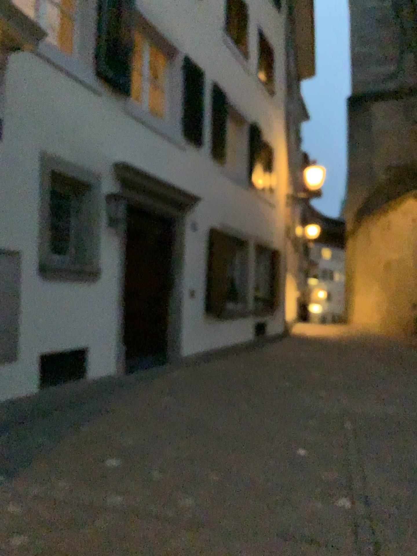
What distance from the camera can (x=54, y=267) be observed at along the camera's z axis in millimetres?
4867

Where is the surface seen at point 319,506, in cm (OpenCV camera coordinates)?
(71, 148, 300)

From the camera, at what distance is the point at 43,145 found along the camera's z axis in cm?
466

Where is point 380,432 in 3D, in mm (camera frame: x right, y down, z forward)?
(1641, 1525, 4508)

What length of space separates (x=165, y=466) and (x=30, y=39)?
10.1 feet

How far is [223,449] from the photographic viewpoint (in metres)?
3.90

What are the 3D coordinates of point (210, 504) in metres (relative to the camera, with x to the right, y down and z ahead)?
(0.02, 1.44, 2.95)

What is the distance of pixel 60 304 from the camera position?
4957 mm

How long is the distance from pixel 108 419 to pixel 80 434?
1.56 ft

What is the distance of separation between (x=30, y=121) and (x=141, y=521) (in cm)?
361

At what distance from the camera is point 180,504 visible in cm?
293

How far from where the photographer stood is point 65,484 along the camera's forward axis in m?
3.12

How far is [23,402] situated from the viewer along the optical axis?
4527mm

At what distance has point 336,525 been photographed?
277cm

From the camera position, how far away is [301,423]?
15.5 ft
